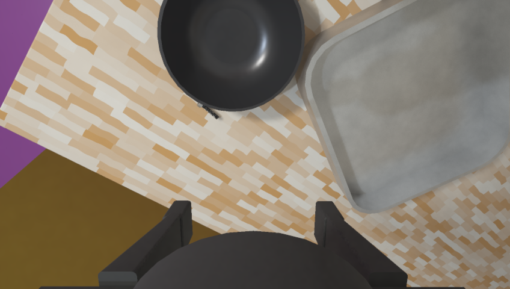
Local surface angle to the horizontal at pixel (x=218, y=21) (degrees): 0 deg
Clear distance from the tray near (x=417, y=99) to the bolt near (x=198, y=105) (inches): 4.0 in
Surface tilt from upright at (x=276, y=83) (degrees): 23 deg
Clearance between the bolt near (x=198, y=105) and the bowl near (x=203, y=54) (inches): 1.0 in
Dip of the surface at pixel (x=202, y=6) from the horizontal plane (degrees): 38 deg
